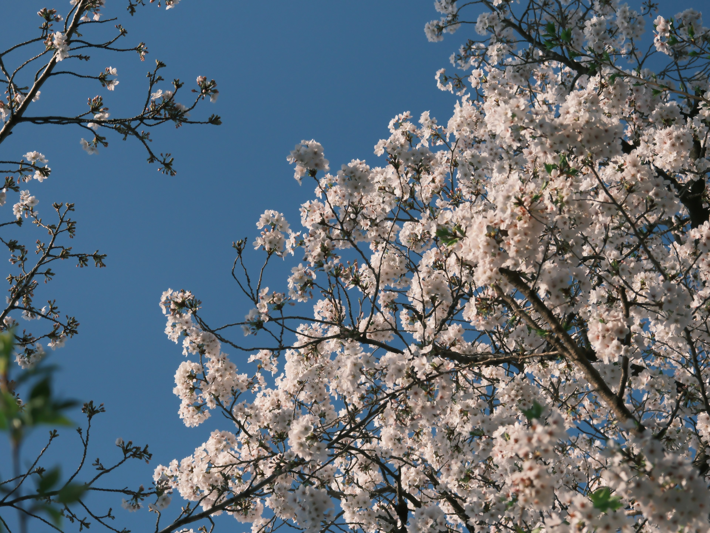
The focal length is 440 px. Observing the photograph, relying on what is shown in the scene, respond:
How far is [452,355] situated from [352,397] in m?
2.30

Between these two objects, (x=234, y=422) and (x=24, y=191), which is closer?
(x=234, y=422)

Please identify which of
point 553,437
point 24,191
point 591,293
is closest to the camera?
point 553,437

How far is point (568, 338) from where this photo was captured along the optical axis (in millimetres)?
3697

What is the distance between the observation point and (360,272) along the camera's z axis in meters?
6.57

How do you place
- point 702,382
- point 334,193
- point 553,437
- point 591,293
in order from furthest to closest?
point 334,193, point 591,293, point 702,382, point 553,437

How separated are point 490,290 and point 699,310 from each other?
2661 millimetres

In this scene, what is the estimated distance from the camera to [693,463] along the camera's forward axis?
207 inches

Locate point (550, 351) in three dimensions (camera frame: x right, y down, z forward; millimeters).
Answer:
(1931, 836, 4363)

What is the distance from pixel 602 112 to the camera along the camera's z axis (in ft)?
16.1

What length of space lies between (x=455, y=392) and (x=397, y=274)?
176 centimetres

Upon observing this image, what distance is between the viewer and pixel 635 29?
7621 millimetres

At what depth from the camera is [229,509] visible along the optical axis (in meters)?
6.43

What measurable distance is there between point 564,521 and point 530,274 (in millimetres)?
2079

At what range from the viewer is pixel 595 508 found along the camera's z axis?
2.48 m

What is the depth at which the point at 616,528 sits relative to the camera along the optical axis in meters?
2.63

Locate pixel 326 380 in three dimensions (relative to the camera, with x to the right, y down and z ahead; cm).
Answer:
(-46, 184, 716)

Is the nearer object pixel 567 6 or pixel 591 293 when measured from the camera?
pixel 591 293

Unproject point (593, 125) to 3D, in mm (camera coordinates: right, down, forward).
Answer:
(2085, -1231, 3871)

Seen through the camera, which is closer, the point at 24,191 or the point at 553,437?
the point at 553,437

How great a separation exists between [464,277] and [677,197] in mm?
2116

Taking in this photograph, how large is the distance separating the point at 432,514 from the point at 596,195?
165 inches

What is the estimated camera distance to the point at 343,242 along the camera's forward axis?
18.8 ft
